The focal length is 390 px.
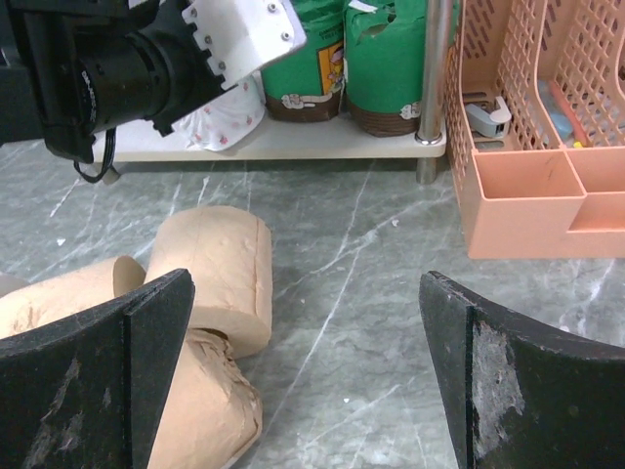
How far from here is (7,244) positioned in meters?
0.52

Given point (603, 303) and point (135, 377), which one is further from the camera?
point (603, 303)

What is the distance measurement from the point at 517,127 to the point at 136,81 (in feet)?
1.45

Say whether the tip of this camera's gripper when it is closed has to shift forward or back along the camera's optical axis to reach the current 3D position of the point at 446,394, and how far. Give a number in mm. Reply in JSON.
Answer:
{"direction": "back", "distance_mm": 32}

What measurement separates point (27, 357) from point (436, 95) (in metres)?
0.39

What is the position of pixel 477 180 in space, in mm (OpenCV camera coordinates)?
(145, -48, 354)

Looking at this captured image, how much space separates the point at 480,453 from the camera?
92mm

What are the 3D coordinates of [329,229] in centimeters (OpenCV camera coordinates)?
(1.1, -0.3, 45.4)

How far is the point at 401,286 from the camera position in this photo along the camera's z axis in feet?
1.28

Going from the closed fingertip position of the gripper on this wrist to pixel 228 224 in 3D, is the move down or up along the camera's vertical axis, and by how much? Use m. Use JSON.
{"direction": "up", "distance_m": 0.024}

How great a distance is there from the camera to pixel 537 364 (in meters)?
0.07

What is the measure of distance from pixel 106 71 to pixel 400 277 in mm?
307

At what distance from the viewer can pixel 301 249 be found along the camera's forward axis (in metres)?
0.44

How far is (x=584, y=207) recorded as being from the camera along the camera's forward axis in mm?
360

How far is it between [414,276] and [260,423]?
8.06 inches

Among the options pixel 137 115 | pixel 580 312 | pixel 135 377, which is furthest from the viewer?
pixel 580 312

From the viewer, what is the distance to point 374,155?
1.452 ft

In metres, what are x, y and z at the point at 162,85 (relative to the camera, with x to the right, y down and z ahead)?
(-0.107, -0.099, 0.259)

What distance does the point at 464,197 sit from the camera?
0.41 m

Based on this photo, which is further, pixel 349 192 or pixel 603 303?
pixel 349 192

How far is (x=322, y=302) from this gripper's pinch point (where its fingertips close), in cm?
24.9

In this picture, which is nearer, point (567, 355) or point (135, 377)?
point (567, 355)

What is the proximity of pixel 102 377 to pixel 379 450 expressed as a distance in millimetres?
270

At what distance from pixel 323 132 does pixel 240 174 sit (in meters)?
0.14

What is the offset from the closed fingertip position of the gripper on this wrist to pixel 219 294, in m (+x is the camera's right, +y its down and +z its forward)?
(-0.076, 0.032, 0.152)

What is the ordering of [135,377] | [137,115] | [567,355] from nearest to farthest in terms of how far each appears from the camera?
[567,355] < [135,377] < [137,115]

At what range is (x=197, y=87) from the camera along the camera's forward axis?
300mm
